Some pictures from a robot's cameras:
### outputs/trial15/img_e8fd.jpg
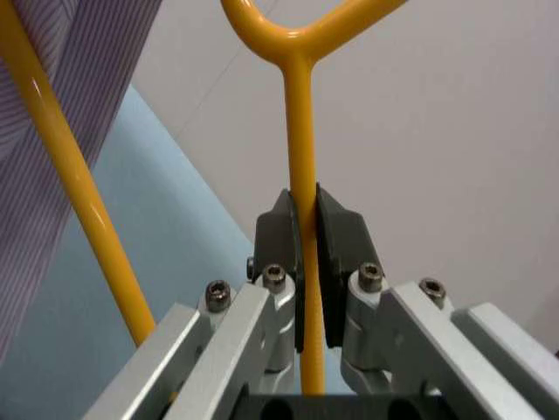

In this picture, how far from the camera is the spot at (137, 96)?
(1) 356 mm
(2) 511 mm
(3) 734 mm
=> 2
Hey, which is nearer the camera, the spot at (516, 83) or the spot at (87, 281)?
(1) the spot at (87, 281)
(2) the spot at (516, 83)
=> 1
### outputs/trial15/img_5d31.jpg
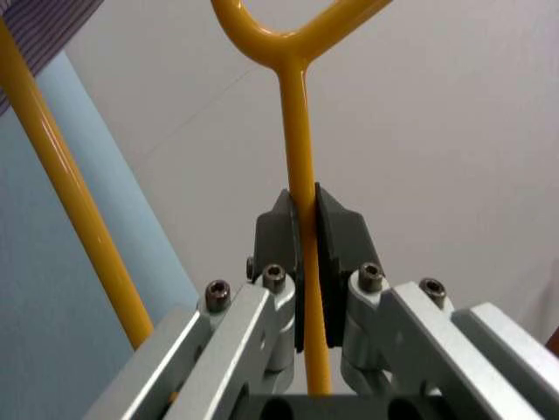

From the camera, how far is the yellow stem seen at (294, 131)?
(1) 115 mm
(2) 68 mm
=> 1
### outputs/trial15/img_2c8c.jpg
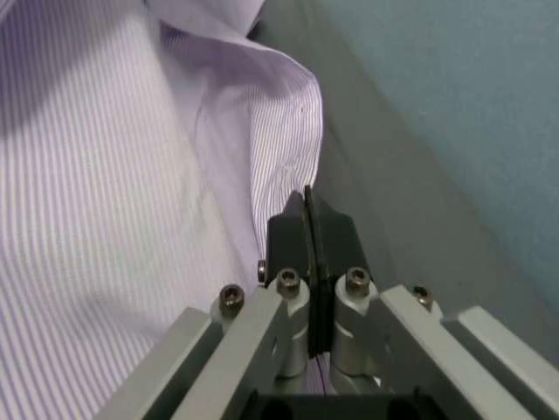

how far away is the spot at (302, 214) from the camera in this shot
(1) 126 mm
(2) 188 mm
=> 1
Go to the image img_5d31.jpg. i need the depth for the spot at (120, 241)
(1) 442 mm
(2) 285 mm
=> 1
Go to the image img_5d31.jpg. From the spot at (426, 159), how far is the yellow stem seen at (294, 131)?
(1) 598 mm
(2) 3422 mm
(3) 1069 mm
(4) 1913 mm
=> 1
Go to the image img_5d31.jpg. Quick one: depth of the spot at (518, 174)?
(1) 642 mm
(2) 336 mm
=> 1
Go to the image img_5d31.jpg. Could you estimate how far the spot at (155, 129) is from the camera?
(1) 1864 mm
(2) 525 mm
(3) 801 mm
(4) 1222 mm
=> 2
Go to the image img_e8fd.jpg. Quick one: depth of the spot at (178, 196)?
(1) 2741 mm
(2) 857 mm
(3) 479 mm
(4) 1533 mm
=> 3
